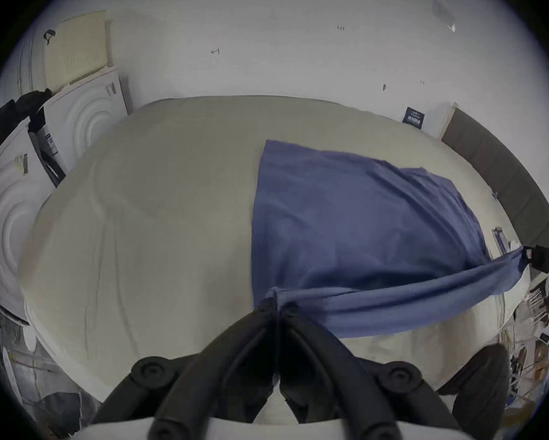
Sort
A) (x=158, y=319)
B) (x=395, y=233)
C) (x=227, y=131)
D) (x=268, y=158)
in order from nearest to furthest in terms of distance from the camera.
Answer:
(x=158, y=319) < (x=395, y=233) < (x=268, y=158) < (x=227, y=131)

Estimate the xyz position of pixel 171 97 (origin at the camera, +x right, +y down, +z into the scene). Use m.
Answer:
(-0.636, -0.759, 0.811)

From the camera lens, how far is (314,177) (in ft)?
1.068

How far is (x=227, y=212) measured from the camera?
0.272m

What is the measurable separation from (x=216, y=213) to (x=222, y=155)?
16.7 centimetres

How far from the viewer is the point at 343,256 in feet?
0.735

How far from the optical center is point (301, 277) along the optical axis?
0.209 meters

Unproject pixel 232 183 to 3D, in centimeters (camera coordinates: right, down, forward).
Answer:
(-7.6, -6.6, 31.2)

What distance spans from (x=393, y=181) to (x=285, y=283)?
0.324m

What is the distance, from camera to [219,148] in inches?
15.30

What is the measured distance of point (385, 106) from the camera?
843 mm

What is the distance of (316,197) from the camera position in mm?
294

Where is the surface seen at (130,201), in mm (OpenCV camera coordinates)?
(-282, -38, 277)

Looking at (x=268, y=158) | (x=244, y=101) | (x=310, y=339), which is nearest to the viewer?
(x=310, y=339)

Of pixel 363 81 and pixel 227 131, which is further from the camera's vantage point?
pixel 363 81

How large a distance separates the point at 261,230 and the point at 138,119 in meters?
0.832

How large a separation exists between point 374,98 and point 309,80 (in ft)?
1.380

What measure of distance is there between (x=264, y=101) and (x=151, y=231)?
0.746 metres

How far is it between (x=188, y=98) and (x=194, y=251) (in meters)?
0.995

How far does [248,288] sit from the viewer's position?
20.4 cm

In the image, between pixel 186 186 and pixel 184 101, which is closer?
pixel 186 186

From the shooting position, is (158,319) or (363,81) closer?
(158,319)

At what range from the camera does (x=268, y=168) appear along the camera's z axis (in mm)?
335
